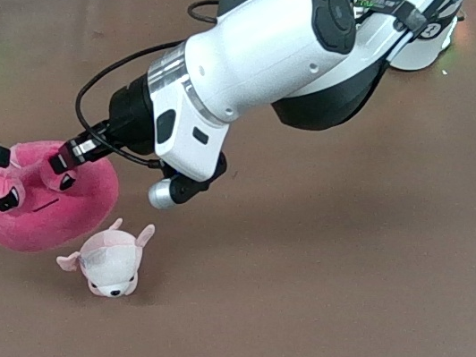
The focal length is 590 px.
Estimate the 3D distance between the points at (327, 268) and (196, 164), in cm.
65.6
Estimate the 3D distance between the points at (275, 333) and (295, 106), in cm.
57.1
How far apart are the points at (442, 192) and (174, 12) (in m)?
0.695
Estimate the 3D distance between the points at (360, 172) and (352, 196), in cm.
5.7
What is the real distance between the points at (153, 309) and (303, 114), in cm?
58.3
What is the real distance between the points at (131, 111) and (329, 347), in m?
0.671
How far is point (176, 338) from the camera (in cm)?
107.8
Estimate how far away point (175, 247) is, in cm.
114.2
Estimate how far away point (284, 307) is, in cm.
109.5
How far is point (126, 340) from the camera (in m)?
1.081
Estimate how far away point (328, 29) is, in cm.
46.2
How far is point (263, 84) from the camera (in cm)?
49.8
